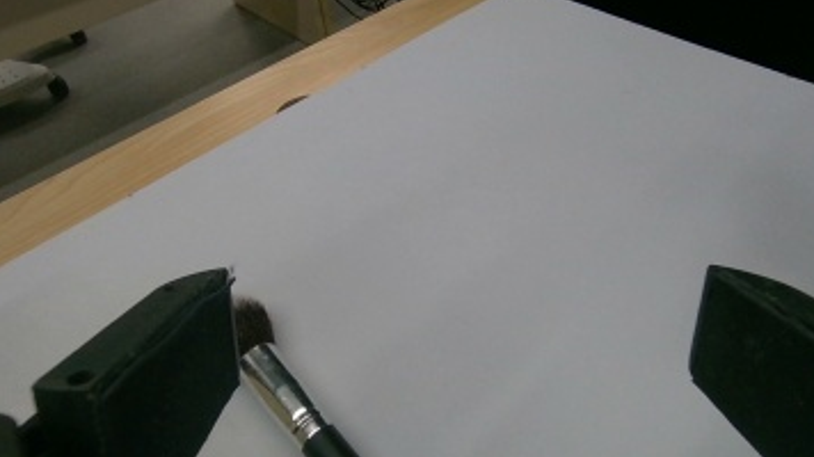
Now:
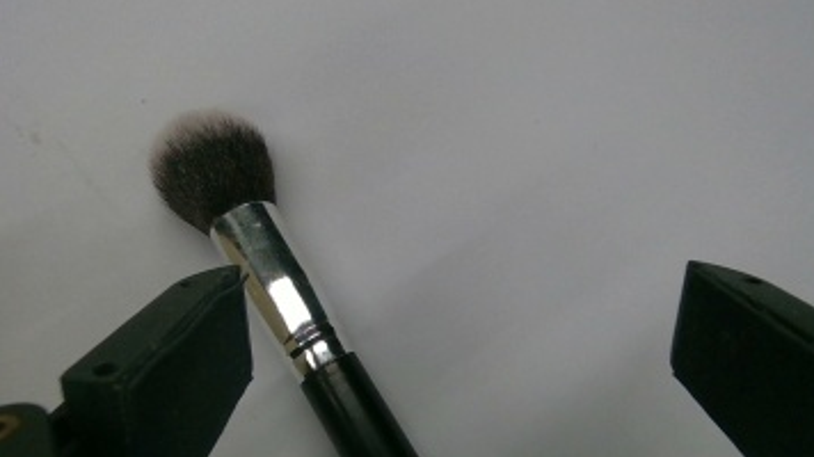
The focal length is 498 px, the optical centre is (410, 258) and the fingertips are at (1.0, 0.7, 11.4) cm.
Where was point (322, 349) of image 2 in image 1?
[313, 425]
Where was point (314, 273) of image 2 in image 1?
[303, 381]
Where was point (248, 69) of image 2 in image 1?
[249, 267]
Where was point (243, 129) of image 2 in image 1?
[251, 302]
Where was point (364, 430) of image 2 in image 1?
out of view
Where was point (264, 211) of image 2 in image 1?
[268, 349]
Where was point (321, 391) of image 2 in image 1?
[314, 450]
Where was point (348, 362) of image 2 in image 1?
[329, 430]
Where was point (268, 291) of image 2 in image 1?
[275, 394]
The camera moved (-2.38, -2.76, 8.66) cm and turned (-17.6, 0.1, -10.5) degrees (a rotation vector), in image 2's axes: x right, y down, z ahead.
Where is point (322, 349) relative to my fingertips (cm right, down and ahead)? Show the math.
In image 1: (313, 425)
Lens distortion: small
Without the rotation = (313, 425) rotated by (17.6, -0.1, 10.5) degrees = (303, 248)
Disparity in y = 248 − 349 = -101 px
Pixels from centre = 248 − 258 = -10 px
Depth = (focal length × move down − pixels from centre × move ahead) / disparity = (498 × (-2.76) − (-10) × 8.66) / (-101) = (-1374.48 − (-86.6)) / (-101) = -1287.88 / (-101) = 12.8 cm
Right of the camera = (x − centre x) × depth / focal length = (322 − 410) × 12.8 / 498 = -2.3 cm
Down from the camera = (y − centre y) × depth / focal length = (349 − 258) × 12.8 / 498 = 2.3 cm
Offset = (right, down, depth) − fingertips = (-2.3, 2.3, 12.8) − (1.0, 0.7, 11.4) = (-3.3, 1.6, 1.4) cm
Between the fingers? no
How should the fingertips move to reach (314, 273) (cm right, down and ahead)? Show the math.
In image 1: (303, 381)
Lens distortion: small
Without the rotation = (303, 381) rotated by (17.6, -0.1, 10.5) degrees = (298, 205)
Disparity in y = 205 − 273 = -68 px
Pixels from centre = 205 − 258 = -53 px
Depth = (focal length × move down − pixels from centre × move ahead) / disparity = (498 × (-2.76) − (-53) × 8.66) / (-68) = (-1374.48 − (-458.98)) / (-68) = -915.5 / (-68) = 13.5 cm
Right of the camera = (x − centre x) × depth / focal length = (314 − 410) × 13.5 / 498 = -2.6 cm
Down from the camera = (y − centre y) × depth / focal length = (273 − 258) × 13.5 / 498 = 0.4 cm
Offset = (right, down, depth) − fingertips = (-2.6, 0.4, 13.5) − (1.0, 0.7, 11.4) = (-3.6, -0.3, 2.1) cm
Between the fingers? no
